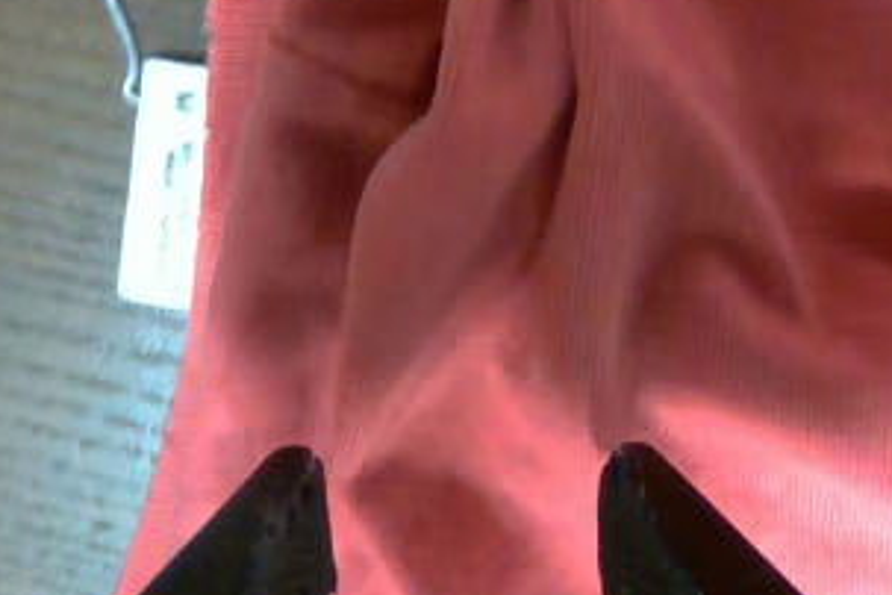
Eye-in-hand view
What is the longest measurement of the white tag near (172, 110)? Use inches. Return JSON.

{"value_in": 1.3}

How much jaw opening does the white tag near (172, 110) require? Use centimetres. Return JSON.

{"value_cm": 1.0}

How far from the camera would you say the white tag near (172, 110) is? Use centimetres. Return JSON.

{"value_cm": 12.1}

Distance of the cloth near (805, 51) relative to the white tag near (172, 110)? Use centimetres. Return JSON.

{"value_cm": 7.7}

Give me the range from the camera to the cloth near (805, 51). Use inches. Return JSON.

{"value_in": 4.4}

